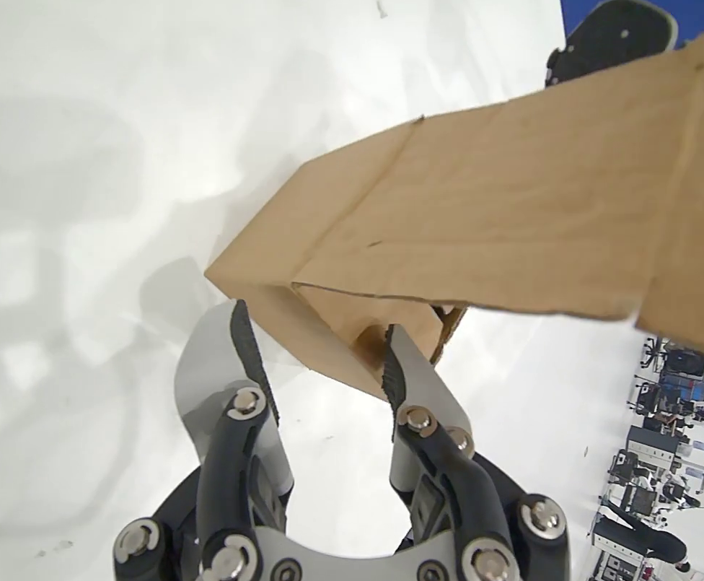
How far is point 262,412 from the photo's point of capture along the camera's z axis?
84mm

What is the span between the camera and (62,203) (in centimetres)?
12.5

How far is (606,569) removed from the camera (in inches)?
156.71

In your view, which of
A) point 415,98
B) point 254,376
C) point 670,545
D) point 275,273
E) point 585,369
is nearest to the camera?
point 254,376

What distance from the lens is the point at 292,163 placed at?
188mm

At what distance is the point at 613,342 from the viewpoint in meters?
3.79

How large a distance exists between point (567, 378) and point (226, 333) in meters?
3.48

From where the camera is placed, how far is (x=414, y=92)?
245mm

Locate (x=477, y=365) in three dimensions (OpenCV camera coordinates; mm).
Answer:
(128, 76, 343)

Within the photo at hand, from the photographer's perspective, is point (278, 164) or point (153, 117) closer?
point (153, 117)

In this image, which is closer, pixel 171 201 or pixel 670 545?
pixel 171 201

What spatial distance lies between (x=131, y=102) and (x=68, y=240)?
58mm

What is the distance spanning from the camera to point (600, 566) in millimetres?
4045

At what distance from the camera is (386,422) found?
0.26 m

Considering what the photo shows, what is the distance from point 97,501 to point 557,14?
0.57 metres

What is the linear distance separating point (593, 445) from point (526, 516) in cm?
521.4

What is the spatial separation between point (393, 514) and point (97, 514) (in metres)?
0.22

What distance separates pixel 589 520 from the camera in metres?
4.30

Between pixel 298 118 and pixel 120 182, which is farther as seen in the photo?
pixel 298 118

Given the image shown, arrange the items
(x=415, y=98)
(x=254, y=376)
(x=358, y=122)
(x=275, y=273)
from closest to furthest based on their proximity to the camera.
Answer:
(x=254, y=376)
(x=275, y=273)
(x=358, y=122)
(x=415, y=98)

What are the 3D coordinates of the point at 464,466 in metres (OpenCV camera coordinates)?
(0.025, 0.039, 0.073)

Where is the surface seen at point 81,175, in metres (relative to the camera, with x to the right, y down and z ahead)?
(-0.099, -0.042, 0.129)

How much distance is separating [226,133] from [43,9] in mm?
72
